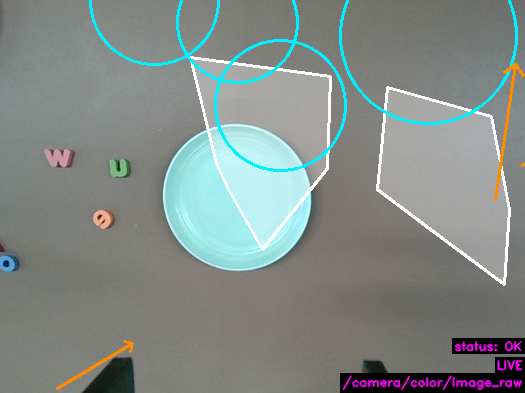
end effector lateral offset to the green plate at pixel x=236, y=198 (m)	left by 0.041
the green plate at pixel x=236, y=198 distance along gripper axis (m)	0.388
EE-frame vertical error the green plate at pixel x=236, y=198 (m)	up by 0.056
